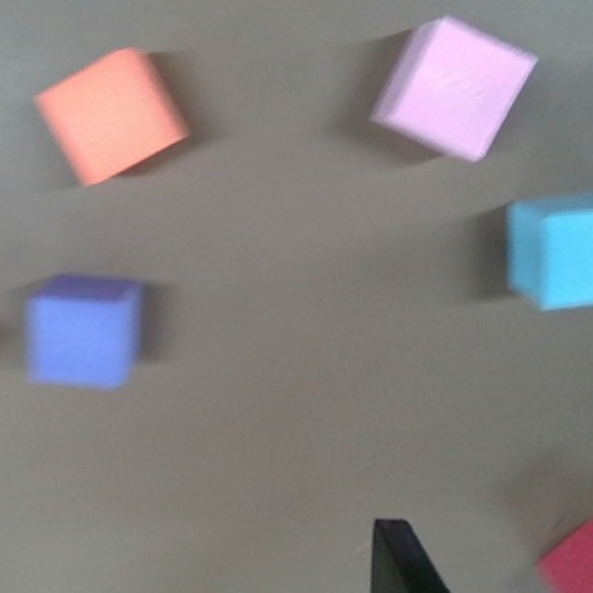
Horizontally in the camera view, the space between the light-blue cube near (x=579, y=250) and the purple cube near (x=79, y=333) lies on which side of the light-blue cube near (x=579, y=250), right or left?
left

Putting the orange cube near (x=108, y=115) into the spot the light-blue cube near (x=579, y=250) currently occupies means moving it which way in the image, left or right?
right

